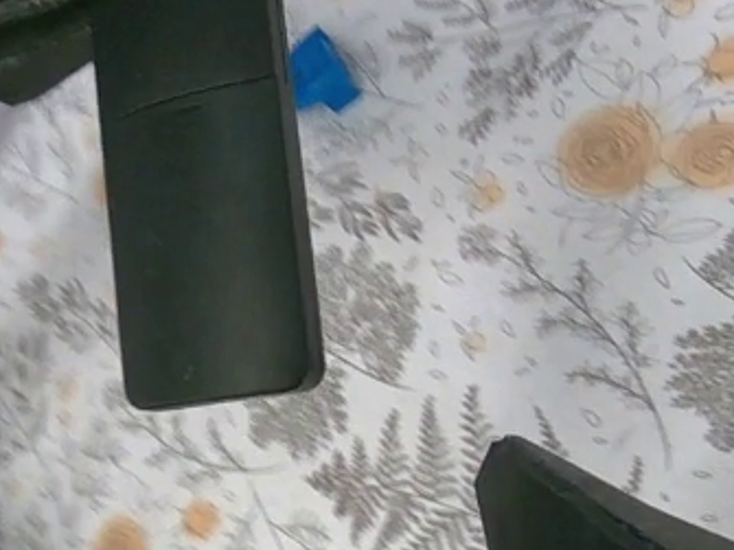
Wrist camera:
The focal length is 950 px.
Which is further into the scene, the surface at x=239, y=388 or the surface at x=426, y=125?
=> The surface at x=426, y=125.
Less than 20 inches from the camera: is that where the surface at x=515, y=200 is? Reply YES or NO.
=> YES.
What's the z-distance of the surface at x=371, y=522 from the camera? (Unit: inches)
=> About 16.1 inches.
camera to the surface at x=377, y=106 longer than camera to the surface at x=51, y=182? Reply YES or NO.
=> NO.
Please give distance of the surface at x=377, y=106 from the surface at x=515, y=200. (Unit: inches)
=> About 3.6 inches.
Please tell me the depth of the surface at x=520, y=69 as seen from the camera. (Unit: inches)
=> About 17.3 inches.
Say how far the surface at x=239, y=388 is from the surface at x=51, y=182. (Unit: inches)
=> About 18.2 inches.
